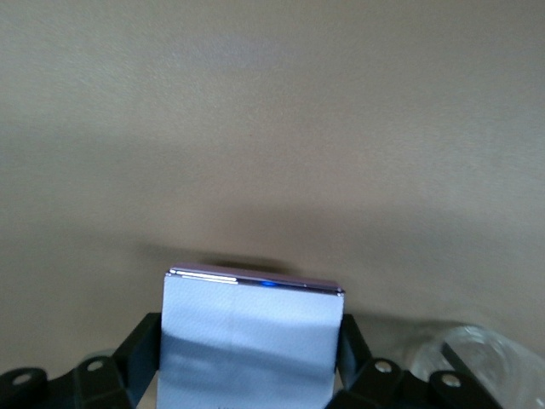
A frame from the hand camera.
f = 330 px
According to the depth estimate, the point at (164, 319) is 0.132 meters from the camera.
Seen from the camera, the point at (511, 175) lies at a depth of 0.167 meters.
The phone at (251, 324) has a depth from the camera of 0.132 meters.
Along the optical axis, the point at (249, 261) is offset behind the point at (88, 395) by 0.077 meters.
